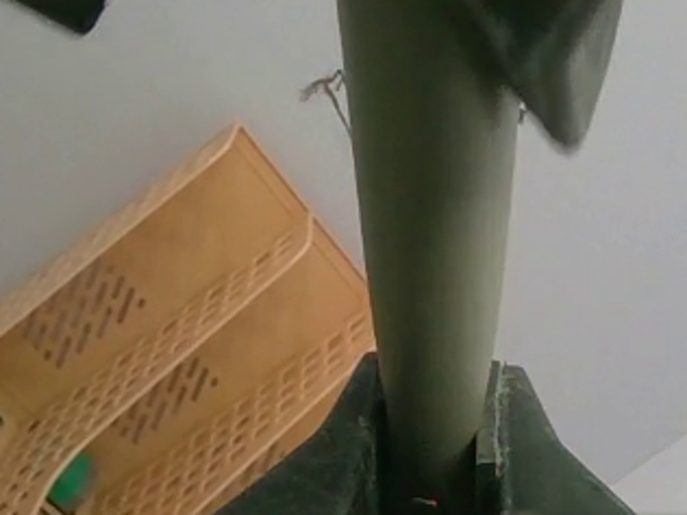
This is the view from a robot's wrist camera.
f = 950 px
the spot at x=616, y=429 distance to camera:
80.4cm
more distant: the spot at x=14, y=157 or the spot at x=327, y=450:
the spot at x=14, y=157
the spot at x=61, y=59 distance from the spot at x=327, y=450:
61.1cm
distance camera to the spot at x=61, y=59:
66.6cm
depth reading for the spot at x=344, y=277:
70.3cm
the spot at x=659, y=437 z distance from camera:
81.0cm
the spot at x=420, y=283 observed depth:
10.5cm
